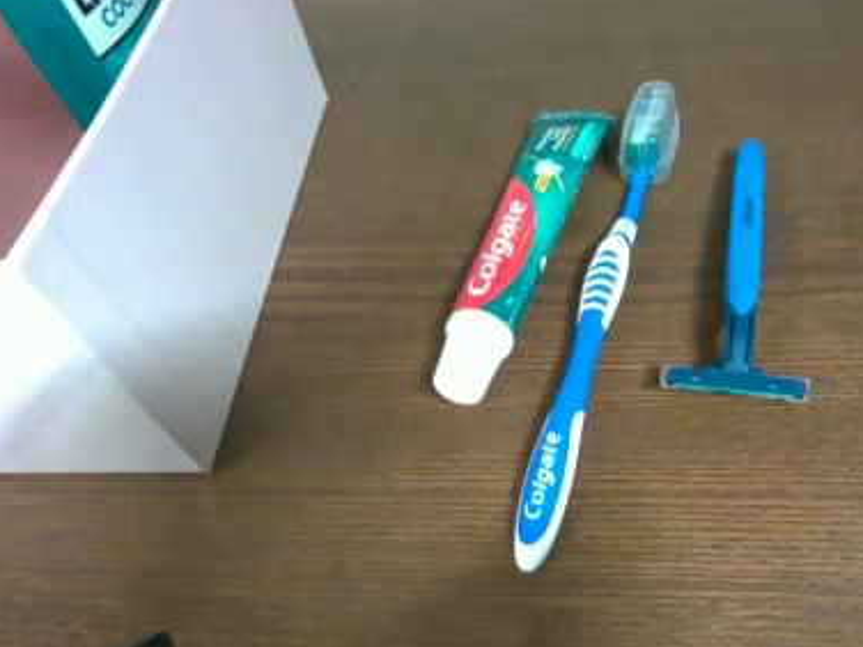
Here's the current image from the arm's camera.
the toothbrush depth value (mm) = 271
object width the toothpaste (mm) = 22
viewer distance to the toothpaste (mm) = 289
